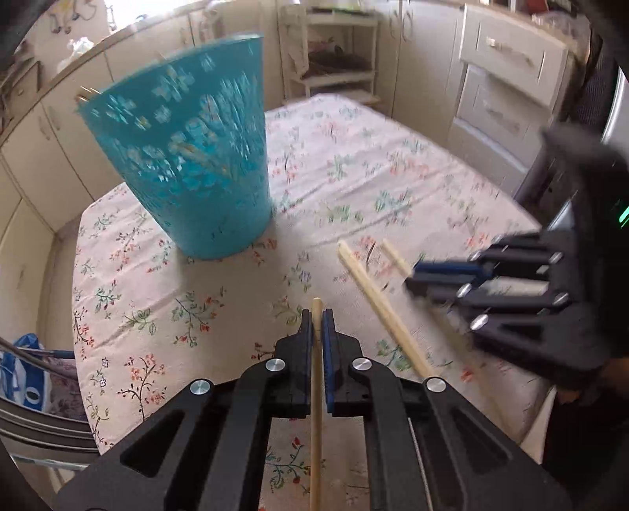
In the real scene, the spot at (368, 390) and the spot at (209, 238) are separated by 6.0 in, point to point.
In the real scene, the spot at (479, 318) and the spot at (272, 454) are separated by 5.6 in, point to point.
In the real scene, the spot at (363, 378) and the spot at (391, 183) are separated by 8.6 in, point to point.
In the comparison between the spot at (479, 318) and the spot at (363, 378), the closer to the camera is the spot at (363, 378).
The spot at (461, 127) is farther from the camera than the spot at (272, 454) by 21.6 in.
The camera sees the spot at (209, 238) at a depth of 6.8 in.
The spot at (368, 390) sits 2.7 in from the camera.
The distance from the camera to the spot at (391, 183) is 9.6 in.
